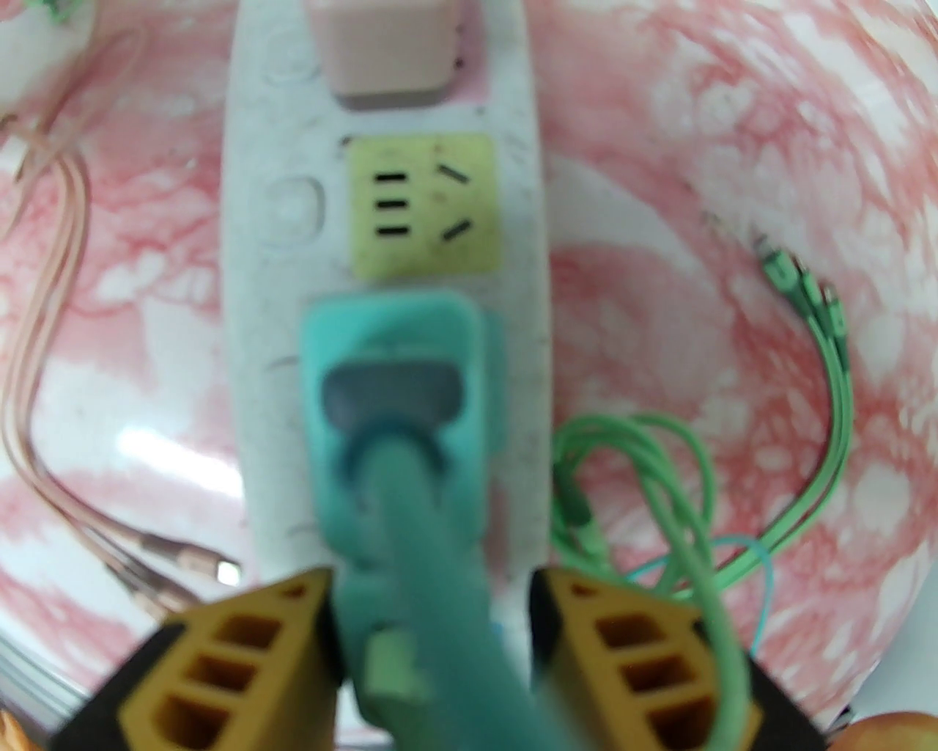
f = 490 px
Operator: Assuming the yellow socket stays put, should the power strip be carried down or up in the picture to reach it?
[a] up
[b] down
Robot: [a]
Operator: Which horizontal direction in the frame leads the yellow socket to the power strip?
[a] left
[b] right
Robot: [a]
Operator: Is the yellow socket wider than what fits between fingers that open to 5 centimetres?
[a] Yes
[b] No
Robot: [b]
